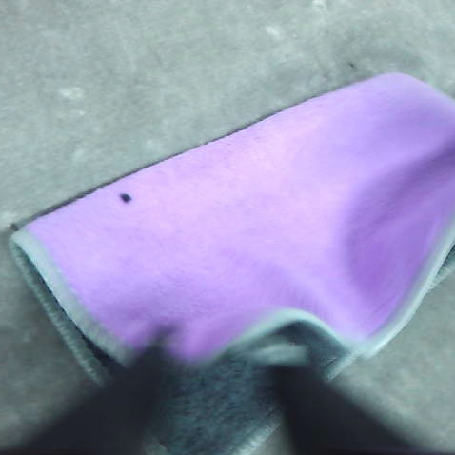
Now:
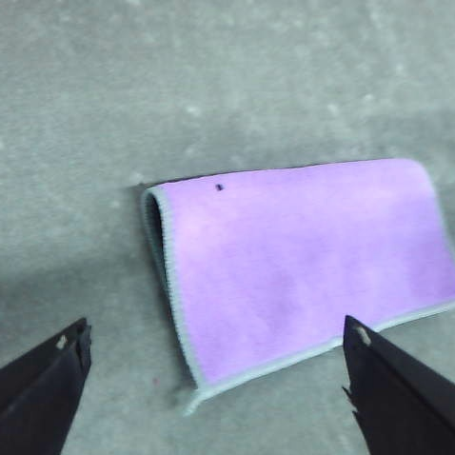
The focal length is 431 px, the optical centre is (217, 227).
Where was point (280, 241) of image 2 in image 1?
[241, 242]
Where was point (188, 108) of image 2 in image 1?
[62, 91]
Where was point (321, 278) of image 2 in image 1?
[311, 273]
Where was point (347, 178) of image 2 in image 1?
[315, 122]
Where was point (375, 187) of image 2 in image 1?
[355, 121]
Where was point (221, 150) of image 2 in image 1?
[126, 138]
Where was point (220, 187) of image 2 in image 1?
[127, 198]
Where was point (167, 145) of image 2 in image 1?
[41, 156]
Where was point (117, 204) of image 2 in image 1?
out of view
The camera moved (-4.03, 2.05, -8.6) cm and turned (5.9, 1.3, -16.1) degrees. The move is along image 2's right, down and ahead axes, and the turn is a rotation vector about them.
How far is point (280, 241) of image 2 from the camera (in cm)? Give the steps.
In image 1: (241, 242)
Lens distortion: small
Corrected for the turn = (241, 242) rotated by (-5.9, -1.3, 16.1) degrees = (220, 291)
Disparity in x = 220 − 280 = -60 px
Pixels from centre = 220 − 217 = 3 px
Depth = (focal length × move right − pixels from centre × move ahead) / disparity = (431 × (-4.03) − 3 × (-8.6)) / (-60) = (-1736.93 − (-25.8)) / (-60) = -1711.13 / (-60) = 28.5 cm
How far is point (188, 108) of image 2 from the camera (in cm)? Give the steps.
In image 1: (62, 91)
Lens distortion: small
Corrected for the turn = (62, 91) rotated by (-5.9, -1.3, 16.1) degrees = (93, 99)
Disparity in x = 93 − 188 = -95 px
Pixels from centre = 93 − 217 = -124 px
Depth = (focal length × move right − pixels from centre × move ahead) / disparity = (431 × (-4.03) − (-124) × (-8.6)) / (-95) = (-1736.93 − 1066.4) / (-95) = -2803.33 / (-95) = 29.5 cm
